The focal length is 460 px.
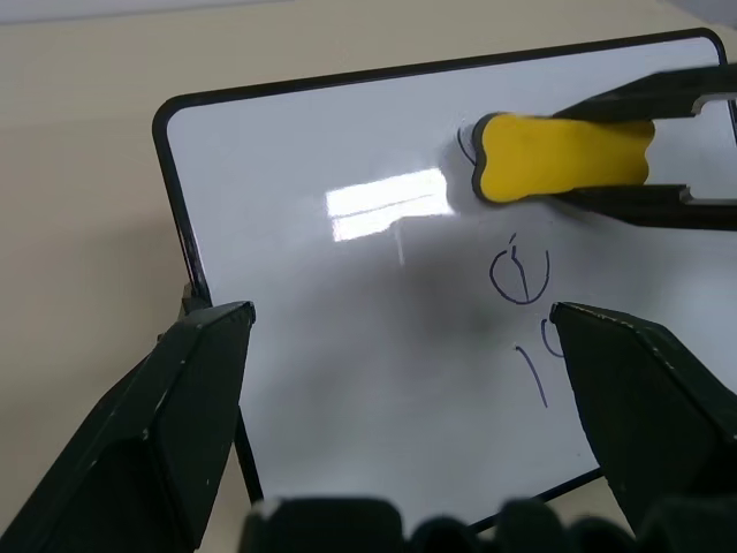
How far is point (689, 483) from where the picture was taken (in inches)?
2.53

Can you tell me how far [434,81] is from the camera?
192 millimetres

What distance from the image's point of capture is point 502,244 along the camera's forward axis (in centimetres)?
20.0

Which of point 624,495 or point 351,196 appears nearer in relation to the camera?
point 624,495

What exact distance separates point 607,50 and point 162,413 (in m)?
0.247

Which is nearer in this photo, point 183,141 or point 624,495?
point 624,495

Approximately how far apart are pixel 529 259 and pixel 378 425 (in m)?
0.098

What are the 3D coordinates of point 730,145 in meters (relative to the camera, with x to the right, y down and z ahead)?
(0.187, -0.069, 0.229)

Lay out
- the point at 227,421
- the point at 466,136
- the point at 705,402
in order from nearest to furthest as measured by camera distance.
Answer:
the point at 705,402 < the point at 227,421 < the point at 466,136

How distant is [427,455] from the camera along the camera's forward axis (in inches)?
7.32

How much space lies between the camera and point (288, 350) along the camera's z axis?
0.171 metres

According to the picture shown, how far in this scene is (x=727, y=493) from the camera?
6.1cm

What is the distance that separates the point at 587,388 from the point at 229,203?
13.1cm

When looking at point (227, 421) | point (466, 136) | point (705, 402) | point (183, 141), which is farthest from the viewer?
point (466, 136)

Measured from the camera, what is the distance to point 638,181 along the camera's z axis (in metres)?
0.188

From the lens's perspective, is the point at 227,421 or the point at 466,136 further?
the point at 466,136

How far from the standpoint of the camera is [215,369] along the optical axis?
80 millimetres

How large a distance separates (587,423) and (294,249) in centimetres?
11.7

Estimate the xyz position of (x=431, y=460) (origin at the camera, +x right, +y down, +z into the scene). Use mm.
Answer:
(26, 75, 186)

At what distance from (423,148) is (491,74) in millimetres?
49

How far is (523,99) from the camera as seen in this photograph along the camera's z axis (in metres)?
0.204

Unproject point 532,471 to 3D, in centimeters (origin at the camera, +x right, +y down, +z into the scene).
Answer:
(7.4, 8.6, 20.0)

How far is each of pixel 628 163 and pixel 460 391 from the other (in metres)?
0.118
